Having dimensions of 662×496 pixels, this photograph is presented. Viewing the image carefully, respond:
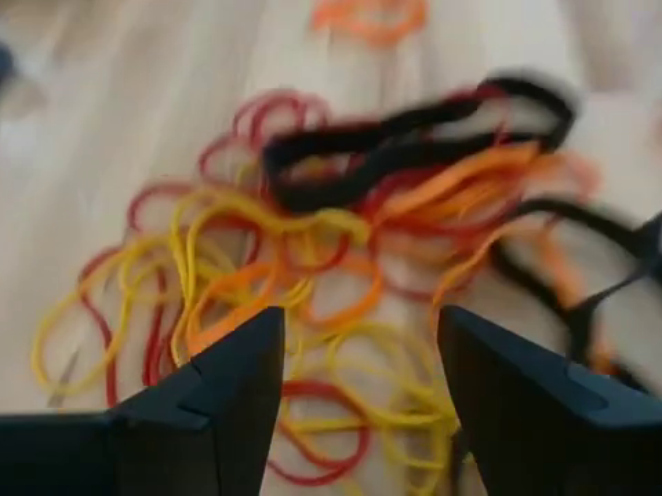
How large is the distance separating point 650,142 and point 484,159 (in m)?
0.083

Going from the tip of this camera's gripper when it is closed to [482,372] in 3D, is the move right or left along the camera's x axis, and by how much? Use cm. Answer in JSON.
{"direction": "right", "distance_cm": 1.9}

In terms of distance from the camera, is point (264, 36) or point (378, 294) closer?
point (378, 294)

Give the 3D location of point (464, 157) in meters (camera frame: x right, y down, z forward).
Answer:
(0.057, -0.039, 0.192)

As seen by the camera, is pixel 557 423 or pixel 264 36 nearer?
pixel 557 423

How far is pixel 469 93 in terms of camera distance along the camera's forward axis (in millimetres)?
215

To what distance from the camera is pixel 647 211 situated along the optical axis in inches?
7.27

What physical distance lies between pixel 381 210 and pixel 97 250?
4.96 inches

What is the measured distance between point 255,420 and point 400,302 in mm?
103

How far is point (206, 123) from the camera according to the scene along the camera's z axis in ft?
0.760

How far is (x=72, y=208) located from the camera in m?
0.210

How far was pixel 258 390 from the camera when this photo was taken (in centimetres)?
7.6

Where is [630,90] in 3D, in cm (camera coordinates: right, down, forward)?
(14.8, -7.8, 22.0)

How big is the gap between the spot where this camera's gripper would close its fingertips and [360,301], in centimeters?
6.1

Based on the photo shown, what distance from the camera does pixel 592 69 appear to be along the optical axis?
0.755 feet

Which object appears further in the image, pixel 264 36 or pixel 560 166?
pixel 264 36

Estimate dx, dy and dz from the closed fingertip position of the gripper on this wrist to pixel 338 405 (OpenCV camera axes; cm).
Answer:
(-0.6, 3.4, 4.3)

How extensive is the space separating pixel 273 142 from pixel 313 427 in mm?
118

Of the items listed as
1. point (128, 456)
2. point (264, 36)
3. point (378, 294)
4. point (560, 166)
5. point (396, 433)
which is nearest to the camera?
point (128, 456)

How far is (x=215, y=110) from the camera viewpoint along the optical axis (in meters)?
0.236

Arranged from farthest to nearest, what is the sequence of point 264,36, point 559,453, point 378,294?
point 264,36, point 378,294, point 559,453

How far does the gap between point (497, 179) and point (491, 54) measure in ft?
0.308

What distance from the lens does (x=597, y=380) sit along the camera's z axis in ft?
0.223

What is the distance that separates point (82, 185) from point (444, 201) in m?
0.172

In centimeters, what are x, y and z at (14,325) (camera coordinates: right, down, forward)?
(-13.0, 3.2, 18.0)

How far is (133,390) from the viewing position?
0.162m

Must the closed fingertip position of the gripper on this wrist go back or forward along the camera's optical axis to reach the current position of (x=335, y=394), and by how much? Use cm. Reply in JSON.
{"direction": "forward", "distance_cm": 4.5}
